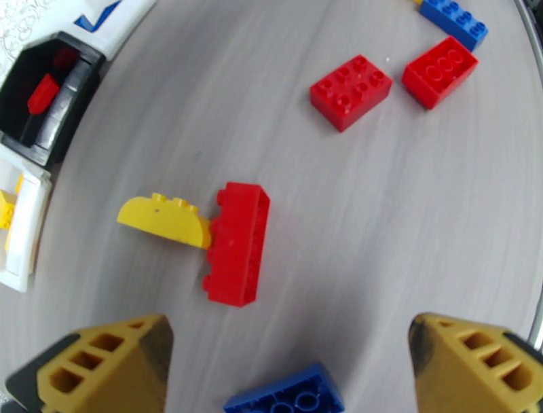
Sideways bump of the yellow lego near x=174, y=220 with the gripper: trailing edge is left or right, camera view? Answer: right
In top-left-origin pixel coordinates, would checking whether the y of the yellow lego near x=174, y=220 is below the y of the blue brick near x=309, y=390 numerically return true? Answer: yes
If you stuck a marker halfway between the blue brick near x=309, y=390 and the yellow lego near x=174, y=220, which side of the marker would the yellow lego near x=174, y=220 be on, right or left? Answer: left
